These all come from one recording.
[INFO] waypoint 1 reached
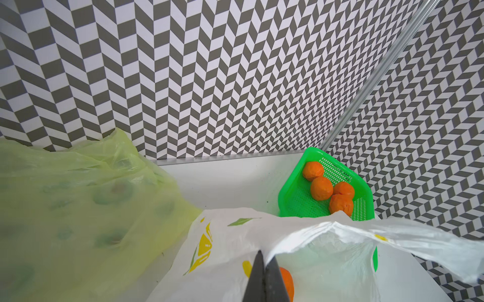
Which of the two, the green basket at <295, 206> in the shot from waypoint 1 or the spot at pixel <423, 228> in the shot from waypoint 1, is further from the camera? the green basket at <295, 206> in the shot from waypoint 1
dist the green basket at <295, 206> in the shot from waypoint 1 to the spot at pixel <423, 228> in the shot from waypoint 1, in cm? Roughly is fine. about 37 centimeters
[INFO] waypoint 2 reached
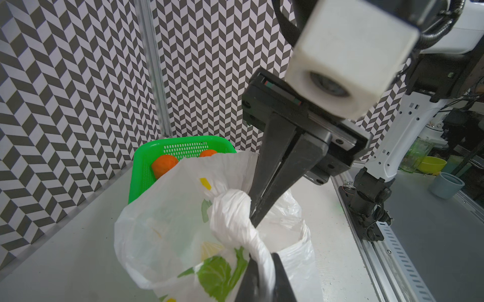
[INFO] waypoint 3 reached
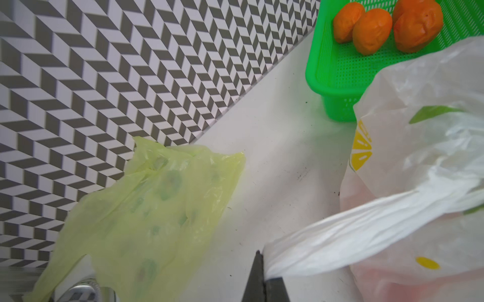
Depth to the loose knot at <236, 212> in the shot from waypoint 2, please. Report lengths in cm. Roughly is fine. about 10 centimeters
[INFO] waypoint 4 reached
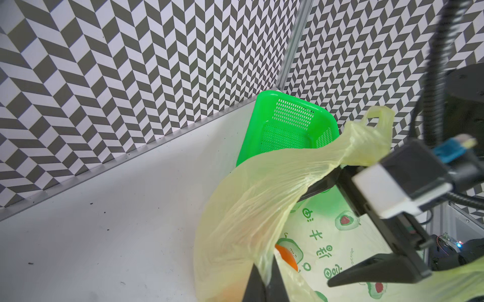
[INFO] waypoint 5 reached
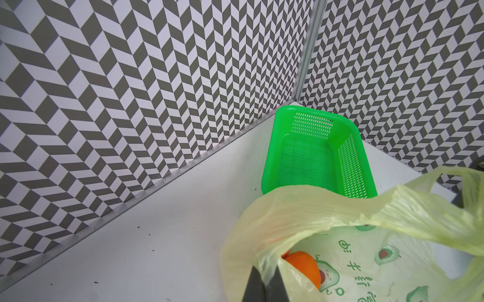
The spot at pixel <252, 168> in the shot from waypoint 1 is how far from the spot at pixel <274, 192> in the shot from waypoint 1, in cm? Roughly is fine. about 11 centimeters
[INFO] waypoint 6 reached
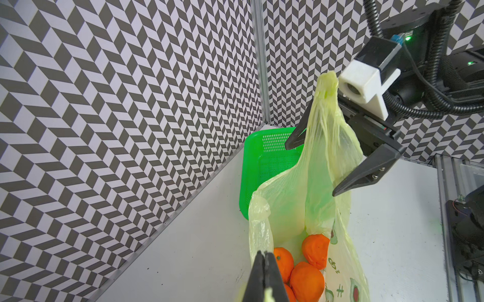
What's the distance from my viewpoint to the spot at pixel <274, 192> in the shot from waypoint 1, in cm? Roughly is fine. about 55 centimeters
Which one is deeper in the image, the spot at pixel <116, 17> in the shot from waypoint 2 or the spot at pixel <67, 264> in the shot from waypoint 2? the spot at pixel <116, 17> in the shot from waypoint 2
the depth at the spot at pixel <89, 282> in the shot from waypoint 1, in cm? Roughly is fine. about 26 centimeters
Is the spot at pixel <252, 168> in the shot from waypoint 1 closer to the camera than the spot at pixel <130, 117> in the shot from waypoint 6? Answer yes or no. no
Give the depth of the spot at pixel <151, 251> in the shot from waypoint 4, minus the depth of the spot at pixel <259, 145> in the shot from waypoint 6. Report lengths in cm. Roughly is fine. -35 centimeters
